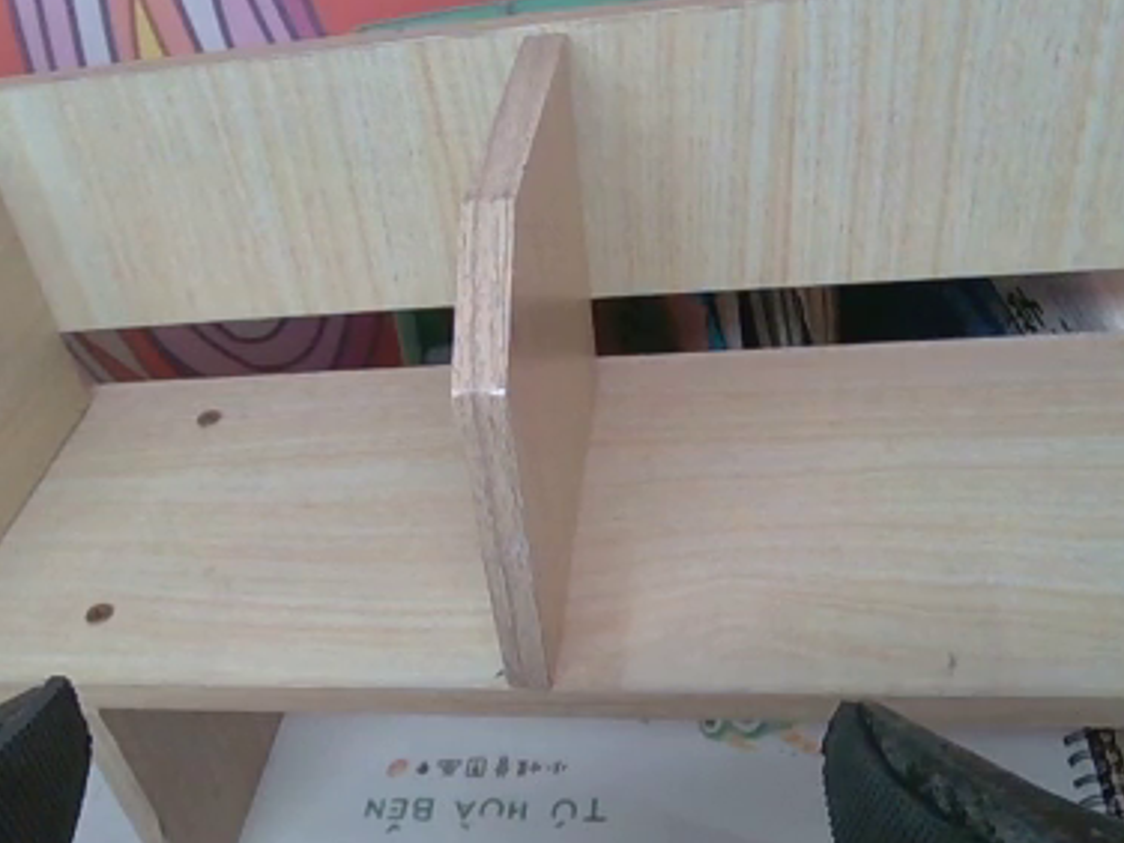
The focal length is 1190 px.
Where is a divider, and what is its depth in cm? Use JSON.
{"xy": [524, 330], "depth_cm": 25.2}
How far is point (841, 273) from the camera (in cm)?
34.6
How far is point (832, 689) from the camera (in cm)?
27.5
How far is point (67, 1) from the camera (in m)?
0.626
